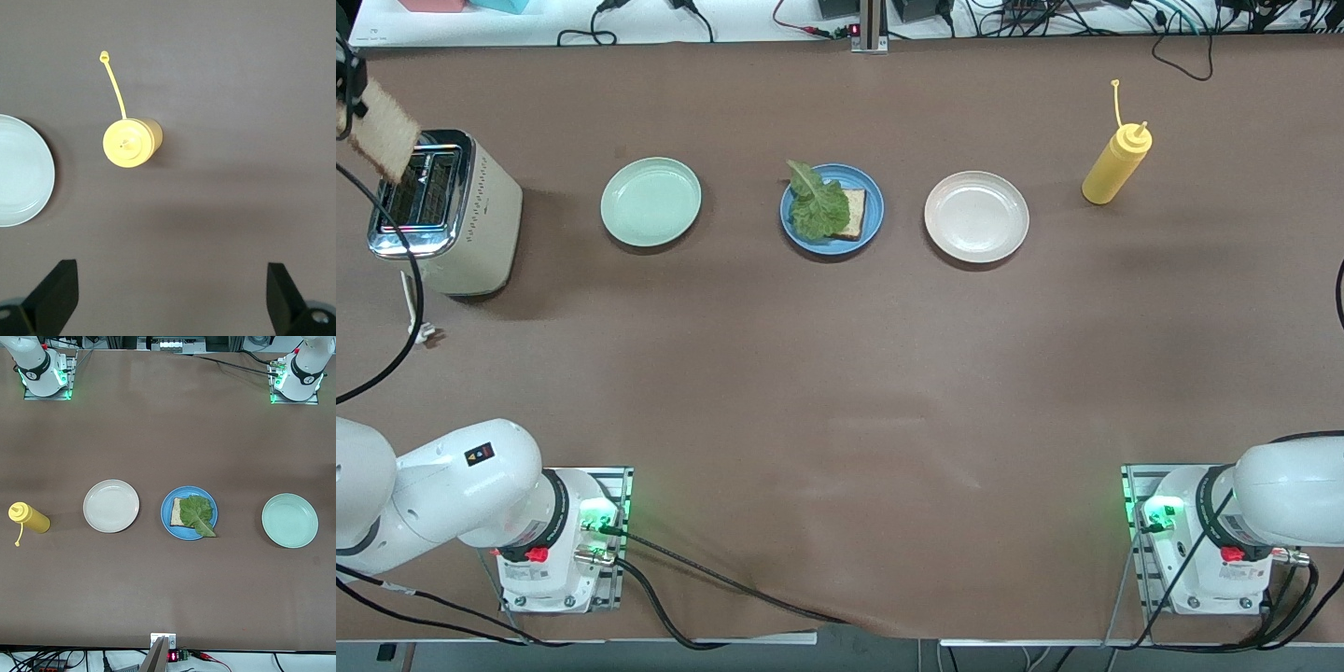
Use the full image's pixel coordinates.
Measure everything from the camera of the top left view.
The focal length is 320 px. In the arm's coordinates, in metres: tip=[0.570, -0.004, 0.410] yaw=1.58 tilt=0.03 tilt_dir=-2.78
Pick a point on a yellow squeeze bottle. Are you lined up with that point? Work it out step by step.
Yellow squeeze bottle: pixel (130, 141)
Where the gripper would land: (190, 166)
Gap right in the picture: about -0.070 m
Gap up in the picture: about 0.053 m
Picture right, in the arm's axes = (cos(yaw), sin(yaw)) = (cos(1.58), sin(1.58)) = (-0.009, 1.000)
Picture up, in the arm's axes = (-sin(yaw), cos(yaw)) = (-1.000, -0.009)
Move = gap right * picture right + gap up * picture up = -0.070 * (-0.009, 1.000) + 0.053 * (-1.000, -0.009) = (-0.052, -0.070) m
Target = tip + move = (0.570, -0.004) + (-0.052, -0.070) = (0.518, -0.074) m
Length of the move = sqrt((-0.052)^2 + (-0.070)^2) = 0.087 m
Lined up (within 0.02 m)? 0.087 >= 0.02, so no
